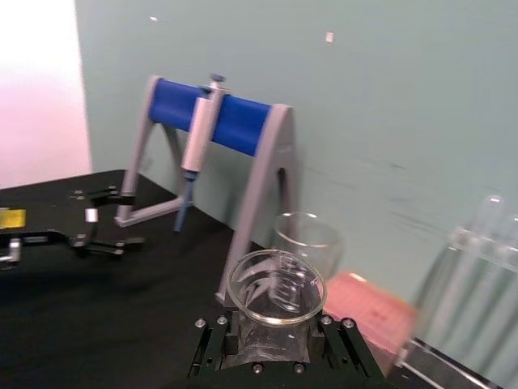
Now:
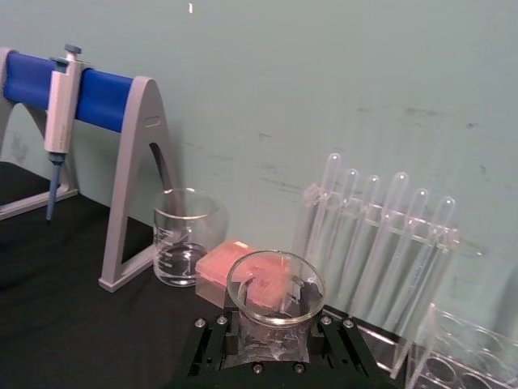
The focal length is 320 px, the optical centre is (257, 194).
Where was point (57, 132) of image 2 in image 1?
[196, 152]
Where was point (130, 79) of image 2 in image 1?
[268, 106]
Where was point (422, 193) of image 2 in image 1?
out of view
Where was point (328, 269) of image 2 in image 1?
[465, 320]
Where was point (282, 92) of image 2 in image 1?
[426, 123]
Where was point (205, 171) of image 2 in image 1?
[326, 198]
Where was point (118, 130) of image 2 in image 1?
[251, 154]
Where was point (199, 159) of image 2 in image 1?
[320, 185]
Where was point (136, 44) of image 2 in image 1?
[268, 71]
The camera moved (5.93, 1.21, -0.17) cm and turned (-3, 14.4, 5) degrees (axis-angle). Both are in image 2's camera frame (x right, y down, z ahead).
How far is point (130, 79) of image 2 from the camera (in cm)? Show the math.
In image 1: (268, 106)
Lens distortion: small
With the camera's turn undone = (268, 106) rotated by (3, -14.4, -5) degrees = (177, 88)
Disparity in x = 177 - 130 = 47 px
Pixels from centre = 177 - 257 = -80 px
Depth = (focal length * move right - pixels from centre * move ahead) / disparity = (320 * 5.93 - (-80) * (-0.17)) / 47 = (1897.6 - 13.6) / 47 = 1884 / 47 = 40.1 cm
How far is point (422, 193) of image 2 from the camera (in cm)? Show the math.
In image 1: out of view, so can't triangulate
Estimated depth ~ 35.1 cm
